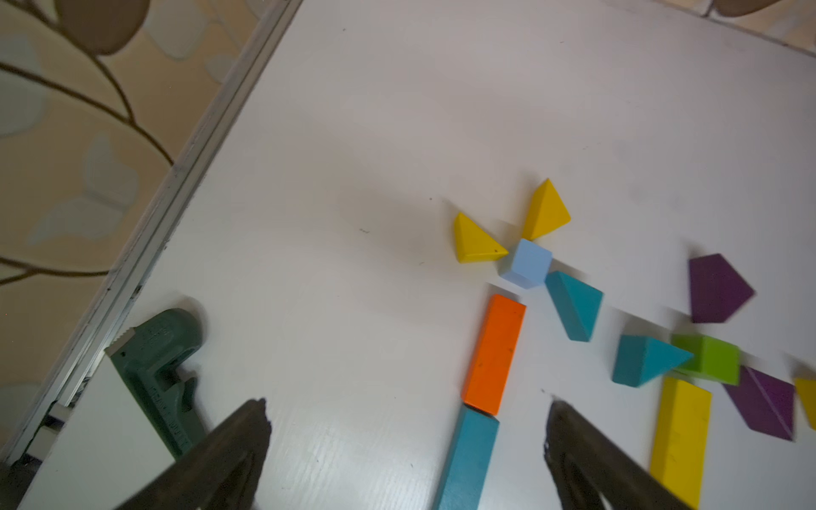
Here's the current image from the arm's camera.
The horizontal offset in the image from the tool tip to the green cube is 248 millimeters right.
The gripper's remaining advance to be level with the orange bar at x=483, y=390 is 98 millimeters.
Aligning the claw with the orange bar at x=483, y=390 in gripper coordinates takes 62 millimeters right and 110 millimeters down.
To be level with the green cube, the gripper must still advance 104 millimeters.
